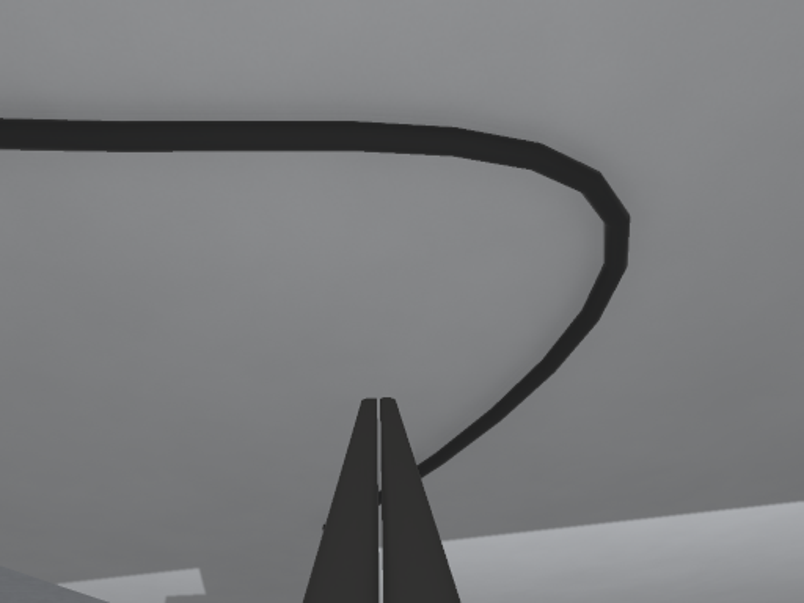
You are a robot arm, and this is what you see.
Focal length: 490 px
the spot at x=749, y=74 sideways distance from gripper (cm; count left as positive): -7.7
the spot at x=781, y=423 offset from the jaw tips along pointing direction (cm): 3.9
required lateral move for the spot at x=708, y=175: right
the spot at x=781, y=423 lateral displacement relative to the gripper (cm; positive means left): -17.6
